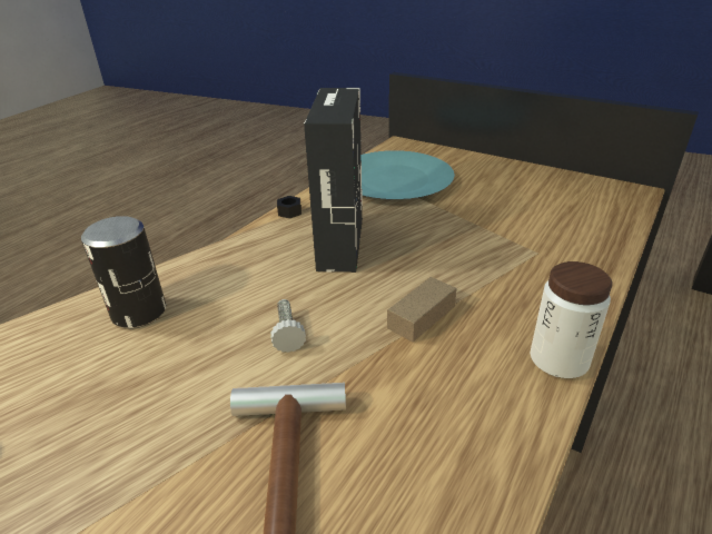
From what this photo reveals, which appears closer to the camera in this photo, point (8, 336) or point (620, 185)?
point (8, 336)

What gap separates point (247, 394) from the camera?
0.50m

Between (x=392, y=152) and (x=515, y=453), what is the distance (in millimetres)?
695

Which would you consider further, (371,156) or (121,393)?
(371,156)

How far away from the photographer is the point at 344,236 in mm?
683

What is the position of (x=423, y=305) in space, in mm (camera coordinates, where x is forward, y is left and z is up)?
(603, -78, -45)

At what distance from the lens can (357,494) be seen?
0.44 metres

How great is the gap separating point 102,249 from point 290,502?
33.6 cm

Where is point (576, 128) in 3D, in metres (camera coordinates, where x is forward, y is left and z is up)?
(0.938, -0.399, 0.250)

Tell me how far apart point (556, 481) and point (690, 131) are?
0.68 meters

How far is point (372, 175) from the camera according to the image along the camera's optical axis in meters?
0.97

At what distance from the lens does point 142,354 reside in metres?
0.59

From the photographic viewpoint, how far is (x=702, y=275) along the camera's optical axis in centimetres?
180.6

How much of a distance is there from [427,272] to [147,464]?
413 millimetres

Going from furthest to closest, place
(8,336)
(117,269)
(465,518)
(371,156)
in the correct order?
(371,156)
(8,336)
(117,269)
(465,518)

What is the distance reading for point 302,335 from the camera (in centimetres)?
57.6

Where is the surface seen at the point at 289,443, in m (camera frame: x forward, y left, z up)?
(0.455, 0.058, -0.154)

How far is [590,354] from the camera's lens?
20.62 inches

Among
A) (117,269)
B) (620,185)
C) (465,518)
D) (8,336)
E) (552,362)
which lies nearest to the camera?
(465,518)

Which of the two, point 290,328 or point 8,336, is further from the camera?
point 8,336

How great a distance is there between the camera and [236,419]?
0.51 m

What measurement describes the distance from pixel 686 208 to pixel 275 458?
250.9 centimetres

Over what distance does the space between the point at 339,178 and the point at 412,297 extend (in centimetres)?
17.0
